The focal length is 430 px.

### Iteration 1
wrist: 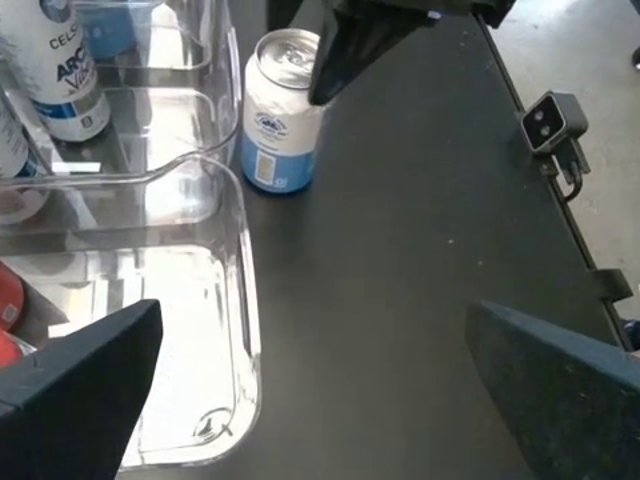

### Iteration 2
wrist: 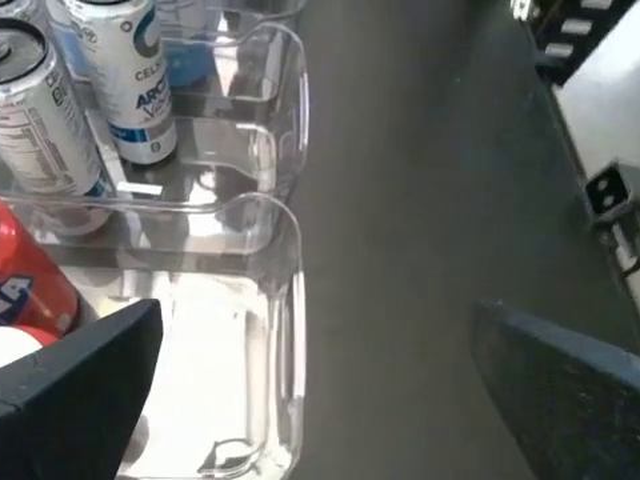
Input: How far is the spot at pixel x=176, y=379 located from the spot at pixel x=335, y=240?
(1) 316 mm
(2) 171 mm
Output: 2
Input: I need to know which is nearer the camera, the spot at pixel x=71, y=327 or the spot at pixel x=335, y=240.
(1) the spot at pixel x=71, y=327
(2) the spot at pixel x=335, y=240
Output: 1
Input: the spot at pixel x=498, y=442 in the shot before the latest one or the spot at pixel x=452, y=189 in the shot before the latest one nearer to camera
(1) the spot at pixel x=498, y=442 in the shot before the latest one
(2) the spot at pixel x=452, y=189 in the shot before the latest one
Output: 1
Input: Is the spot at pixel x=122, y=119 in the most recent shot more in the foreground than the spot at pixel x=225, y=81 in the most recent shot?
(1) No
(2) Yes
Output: 2
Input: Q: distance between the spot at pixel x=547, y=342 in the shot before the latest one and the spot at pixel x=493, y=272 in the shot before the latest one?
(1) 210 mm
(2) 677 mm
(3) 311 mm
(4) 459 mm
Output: 3
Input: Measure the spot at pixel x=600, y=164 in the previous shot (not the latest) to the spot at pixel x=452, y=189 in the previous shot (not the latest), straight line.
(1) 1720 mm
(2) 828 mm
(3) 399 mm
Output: 1
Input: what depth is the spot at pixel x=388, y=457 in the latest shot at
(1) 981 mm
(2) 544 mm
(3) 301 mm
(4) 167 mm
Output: 3
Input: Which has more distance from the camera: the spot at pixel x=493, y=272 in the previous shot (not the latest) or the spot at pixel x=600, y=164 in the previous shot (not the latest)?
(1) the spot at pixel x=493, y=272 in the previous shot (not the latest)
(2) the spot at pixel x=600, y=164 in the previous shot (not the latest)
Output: 2
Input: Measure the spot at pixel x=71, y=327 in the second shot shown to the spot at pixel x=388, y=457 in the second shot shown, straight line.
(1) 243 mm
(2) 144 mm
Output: 1
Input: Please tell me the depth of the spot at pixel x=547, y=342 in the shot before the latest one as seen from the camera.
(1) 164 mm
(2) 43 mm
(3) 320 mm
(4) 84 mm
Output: 4
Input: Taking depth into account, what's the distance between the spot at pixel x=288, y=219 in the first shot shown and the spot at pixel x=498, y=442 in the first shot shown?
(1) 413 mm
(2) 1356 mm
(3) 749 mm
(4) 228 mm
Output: 4
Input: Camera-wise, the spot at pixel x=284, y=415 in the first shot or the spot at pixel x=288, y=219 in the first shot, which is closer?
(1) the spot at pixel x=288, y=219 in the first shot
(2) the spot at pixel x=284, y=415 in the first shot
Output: 2
